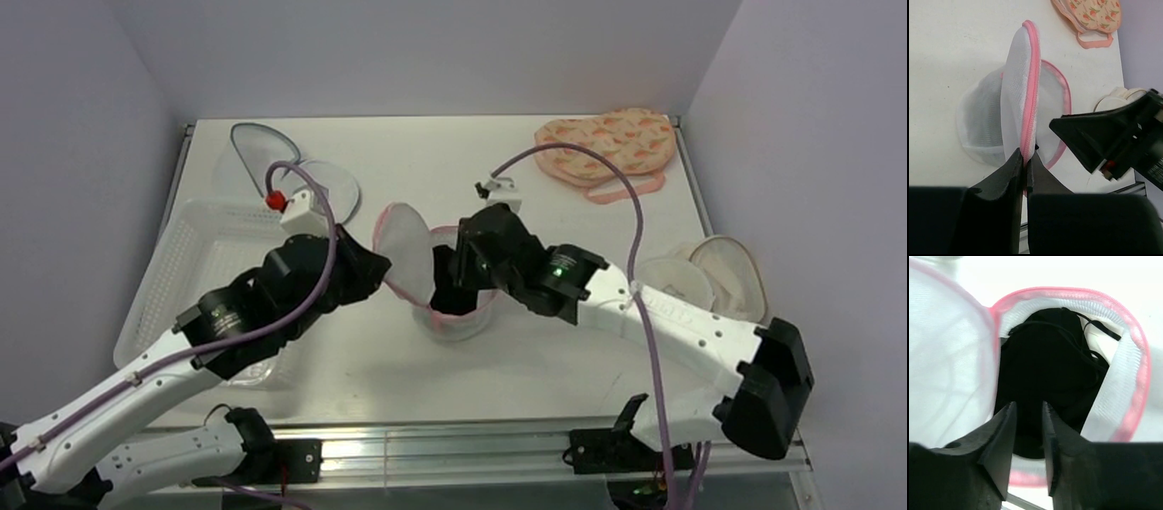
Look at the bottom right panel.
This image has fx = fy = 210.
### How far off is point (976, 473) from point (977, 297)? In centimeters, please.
It comes to 35.1 cm.

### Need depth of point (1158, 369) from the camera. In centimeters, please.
26.8 cm or so.

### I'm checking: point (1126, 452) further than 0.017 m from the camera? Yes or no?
yes

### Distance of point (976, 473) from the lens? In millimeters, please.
I'd estimate 59 mm.

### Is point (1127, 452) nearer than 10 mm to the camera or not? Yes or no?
no

